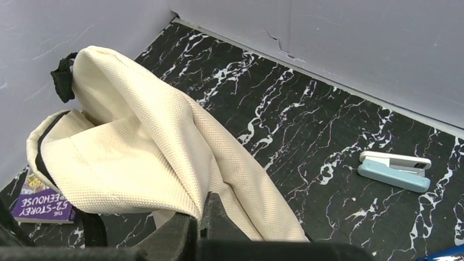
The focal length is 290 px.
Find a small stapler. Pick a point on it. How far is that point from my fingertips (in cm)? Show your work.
Where the fingertips would meet: pixel (202, 199), depth ≈ 14.9 cm
Small stapler: pixel (399, 170), depth ≈ 46.8 cm
Forward = object depth - fingertip depth = 46.8 - 14.9 = 31.9 cm
Right of the fingertips ≈ 30.0 cm
Down from the fingertips ≈ -0.9 cm
Distance = sqrt(forward^2 + right^2 + down^2) = sqrt(31.9^2 + 30.0^2 + (-0.9)^2) = 43.8 cm
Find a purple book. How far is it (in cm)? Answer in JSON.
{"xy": [44, 207], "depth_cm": 58.9}
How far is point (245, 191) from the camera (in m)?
0.161
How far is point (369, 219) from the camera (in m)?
0.469
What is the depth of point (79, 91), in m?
0.168
